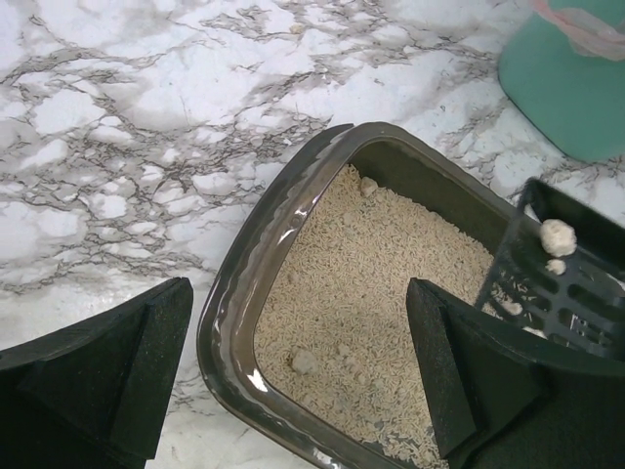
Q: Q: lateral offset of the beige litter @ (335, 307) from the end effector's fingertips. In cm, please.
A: Right: 2.5 centimeters
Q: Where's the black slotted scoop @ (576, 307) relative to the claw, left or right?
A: Right
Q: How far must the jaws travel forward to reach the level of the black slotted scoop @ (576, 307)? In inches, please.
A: 0.8 inches
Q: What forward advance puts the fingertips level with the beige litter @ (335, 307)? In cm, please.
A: 9.4 centimeters
